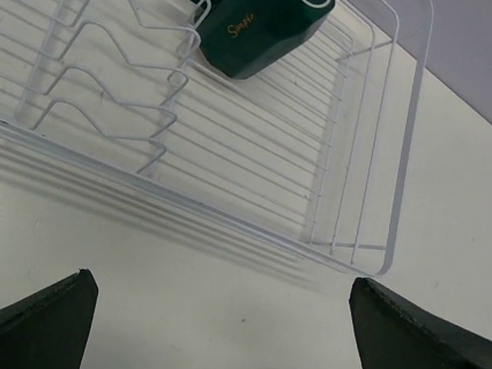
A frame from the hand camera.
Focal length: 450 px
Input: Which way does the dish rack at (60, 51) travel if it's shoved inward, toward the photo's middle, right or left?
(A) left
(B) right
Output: (B) right
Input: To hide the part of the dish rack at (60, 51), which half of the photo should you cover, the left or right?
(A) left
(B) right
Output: (A) left
